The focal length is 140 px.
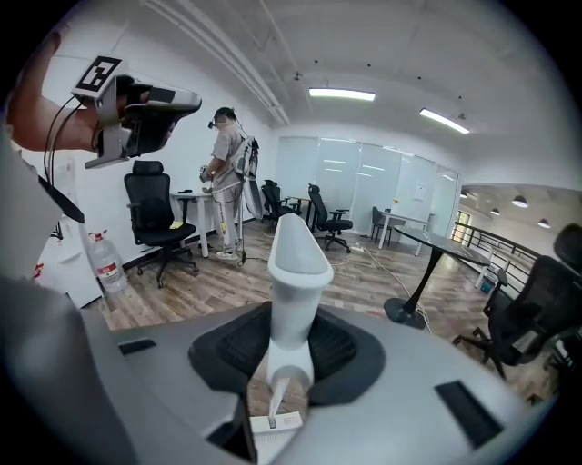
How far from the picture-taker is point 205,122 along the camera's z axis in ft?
4.770

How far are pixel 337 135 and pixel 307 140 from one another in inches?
30.06

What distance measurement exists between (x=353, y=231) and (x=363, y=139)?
2350 mm

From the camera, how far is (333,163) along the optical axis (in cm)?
310.0

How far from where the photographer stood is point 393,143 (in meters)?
2.522

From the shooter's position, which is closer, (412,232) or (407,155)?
(412,232)

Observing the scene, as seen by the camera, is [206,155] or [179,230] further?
[206,155]

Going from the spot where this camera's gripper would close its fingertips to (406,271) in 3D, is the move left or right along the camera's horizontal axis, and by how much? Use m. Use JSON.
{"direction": "right", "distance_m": 1.703}

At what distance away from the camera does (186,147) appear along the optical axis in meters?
1.342

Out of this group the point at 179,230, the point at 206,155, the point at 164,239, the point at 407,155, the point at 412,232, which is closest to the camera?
the point at 412,232

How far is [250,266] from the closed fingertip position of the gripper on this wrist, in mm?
1437

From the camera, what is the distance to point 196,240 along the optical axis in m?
1.892

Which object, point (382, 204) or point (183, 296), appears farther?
point (382, 204)

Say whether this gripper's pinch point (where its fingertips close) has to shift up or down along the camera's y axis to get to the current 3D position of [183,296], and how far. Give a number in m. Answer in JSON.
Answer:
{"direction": "down", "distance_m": 0.426}

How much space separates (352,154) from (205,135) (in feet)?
10.238

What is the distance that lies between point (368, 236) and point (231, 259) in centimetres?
321.4

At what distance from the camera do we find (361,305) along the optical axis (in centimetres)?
102.7

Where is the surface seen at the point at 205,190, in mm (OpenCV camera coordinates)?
(-986, -542, 1417)

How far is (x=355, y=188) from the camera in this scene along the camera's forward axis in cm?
311.9

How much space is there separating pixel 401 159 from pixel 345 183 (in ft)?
5.291

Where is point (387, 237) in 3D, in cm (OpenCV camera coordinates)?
(246.5, 2.6, 305.7)

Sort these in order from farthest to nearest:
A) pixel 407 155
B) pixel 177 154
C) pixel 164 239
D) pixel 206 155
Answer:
pixel 407 155 → pixel 206 155 → pixel 177 154 → pixel 164 239

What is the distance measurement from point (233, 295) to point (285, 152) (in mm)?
3576

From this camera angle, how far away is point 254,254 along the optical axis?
1716 millimetres

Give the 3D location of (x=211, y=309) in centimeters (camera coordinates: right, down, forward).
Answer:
(-56.5, 52.2, 83.9)

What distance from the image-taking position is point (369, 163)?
2.853 metres

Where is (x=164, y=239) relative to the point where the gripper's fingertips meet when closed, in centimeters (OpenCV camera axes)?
(-100.3, -3.0, 76.6)
